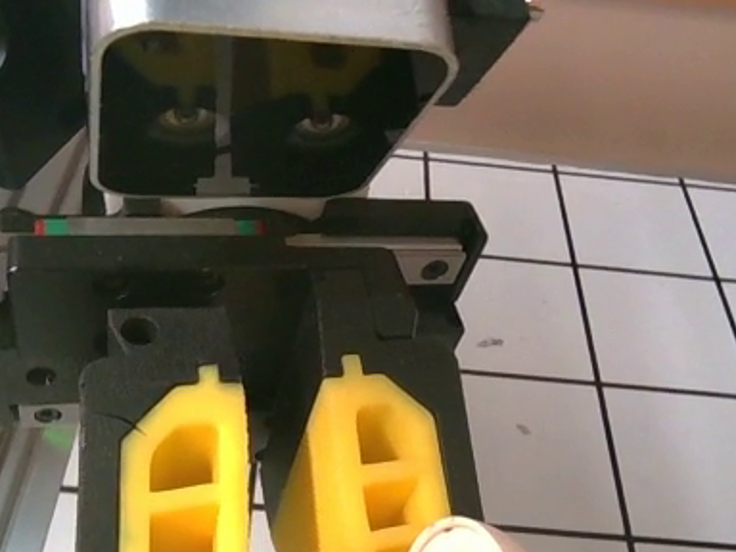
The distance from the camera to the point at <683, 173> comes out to 61.9 cm.
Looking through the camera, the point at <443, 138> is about 62.5 cm away.
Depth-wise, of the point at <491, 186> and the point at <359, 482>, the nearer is the point at <359, 482>.
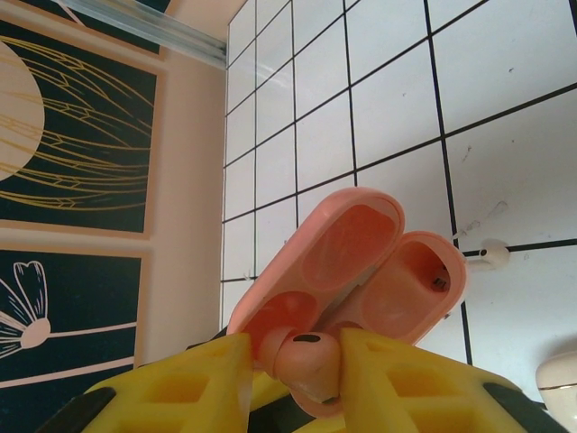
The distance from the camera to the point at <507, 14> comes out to 26.8 cm.
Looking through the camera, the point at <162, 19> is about 67.4 cm away.
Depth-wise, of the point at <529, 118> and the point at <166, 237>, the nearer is the point at <529, 118>.
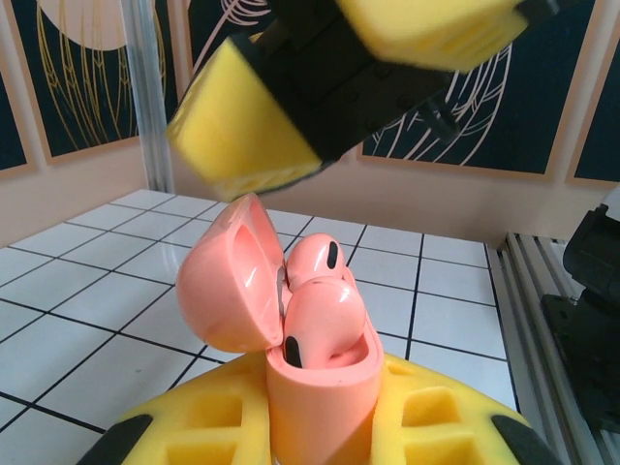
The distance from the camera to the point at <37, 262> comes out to 53.8 cm.
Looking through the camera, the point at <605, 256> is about 33.5 cm away.
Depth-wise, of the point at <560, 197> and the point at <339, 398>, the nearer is the point at <339, 398>.
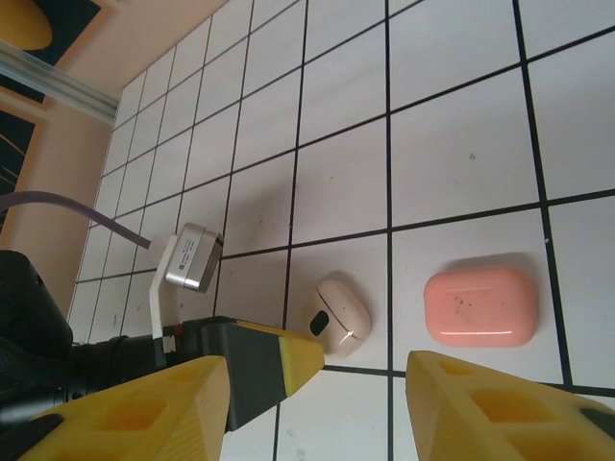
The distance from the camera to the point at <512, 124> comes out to 24.2 cm.
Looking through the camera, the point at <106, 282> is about 57.8 cm away.
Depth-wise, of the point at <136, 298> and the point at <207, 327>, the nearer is the point at <207, 327>.
